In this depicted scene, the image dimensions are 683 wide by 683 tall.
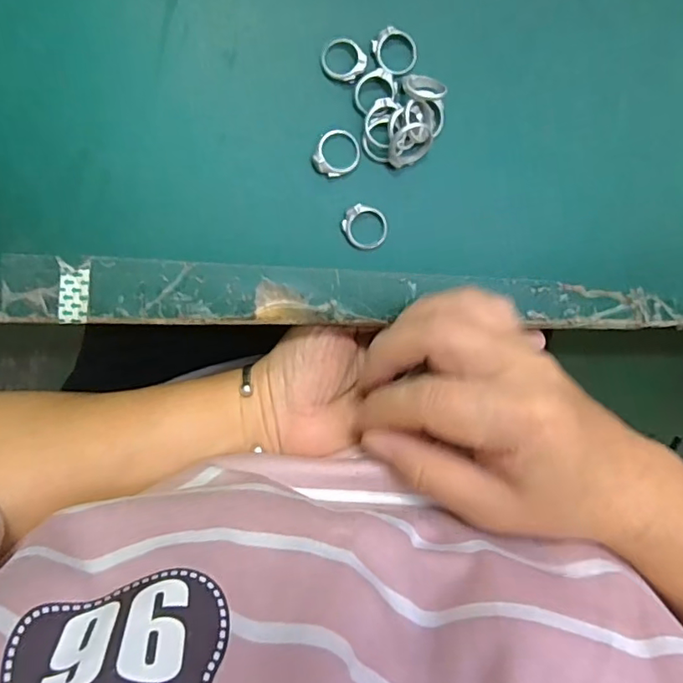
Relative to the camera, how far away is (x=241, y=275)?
9.76 inches

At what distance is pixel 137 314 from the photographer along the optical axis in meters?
0.24

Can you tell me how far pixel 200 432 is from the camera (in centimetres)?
25.8

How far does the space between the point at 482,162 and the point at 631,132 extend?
8.0 cm

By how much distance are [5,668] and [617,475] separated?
21.5 cm

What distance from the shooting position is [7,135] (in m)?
0.23

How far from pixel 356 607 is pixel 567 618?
80mm

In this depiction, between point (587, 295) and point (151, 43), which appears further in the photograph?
point (587, 295)

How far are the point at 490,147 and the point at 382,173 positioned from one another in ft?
0.19

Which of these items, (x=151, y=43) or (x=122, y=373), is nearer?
(x=151, y=43)

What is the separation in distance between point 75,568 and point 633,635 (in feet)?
0.64

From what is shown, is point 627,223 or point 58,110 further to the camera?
point 627,223

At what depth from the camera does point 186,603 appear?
0.16 m

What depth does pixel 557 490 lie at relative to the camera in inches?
8.61

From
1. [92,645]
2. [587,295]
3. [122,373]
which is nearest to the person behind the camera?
[92,645]

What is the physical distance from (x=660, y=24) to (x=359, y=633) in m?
0.31

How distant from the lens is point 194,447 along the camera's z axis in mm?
255

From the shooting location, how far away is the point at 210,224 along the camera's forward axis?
0.24 m

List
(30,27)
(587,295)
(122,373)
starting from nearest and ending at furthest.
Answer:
(30,27), (587,295), (122,373)

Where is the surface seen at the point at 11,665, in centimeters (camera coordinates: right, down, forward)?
(-8.2, 7.9, 13.8)

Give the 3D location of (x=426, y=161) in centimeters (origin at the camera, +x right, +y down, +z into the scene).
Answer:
(4.0, -8.7, 25.4)

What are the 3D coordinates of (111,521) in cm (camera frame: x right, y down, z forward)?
(-8.1, 6.2, 19.2)

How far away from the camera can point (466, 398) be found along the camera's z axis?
8.45 inches
